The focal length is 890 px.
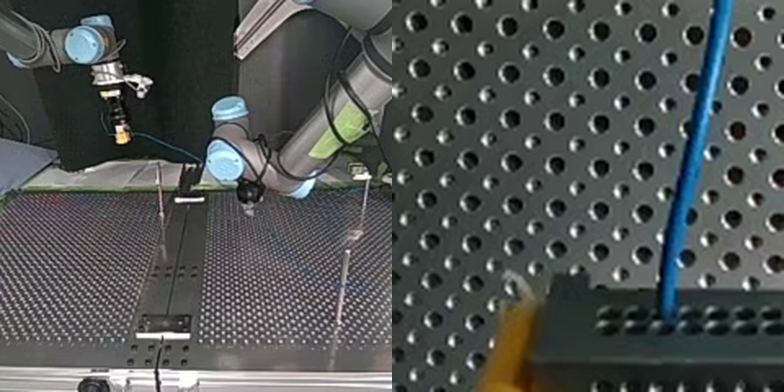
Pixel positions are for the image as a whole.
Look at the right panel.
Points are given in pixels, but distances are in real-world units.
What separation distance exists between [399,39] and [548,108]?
7.2cm

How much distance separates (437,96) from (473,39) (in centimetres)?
3.1

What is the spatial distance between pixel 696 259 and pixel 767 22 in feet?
0.362

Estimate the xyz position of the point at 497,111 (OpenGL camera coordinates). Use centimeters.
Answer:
(-4.0, 3.7, -40.0)

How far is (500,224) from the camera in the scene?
1.364 ft

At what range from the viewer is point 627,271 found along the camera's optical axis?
41.4cm

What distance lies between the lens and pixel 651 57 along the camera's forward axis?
1.246ft

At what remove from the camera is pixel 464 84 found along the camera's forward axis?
0.400 metres

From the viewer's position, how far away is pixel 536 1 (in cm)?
38.8

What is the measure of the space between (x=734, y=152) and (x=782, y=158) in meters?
0.021

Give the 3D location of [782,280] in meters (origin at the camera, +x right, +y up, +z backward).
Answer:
(0.088, -0.038, -0.396)

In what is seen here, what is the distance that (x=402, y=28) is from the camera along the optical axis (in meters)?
0.399

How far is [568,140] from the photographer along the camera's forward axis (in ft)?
1.306

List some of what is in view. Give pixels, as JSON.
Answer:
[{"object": "dark grey connector", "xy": [690, 342]}]

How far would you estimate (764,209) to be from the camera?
38.8 centimetres
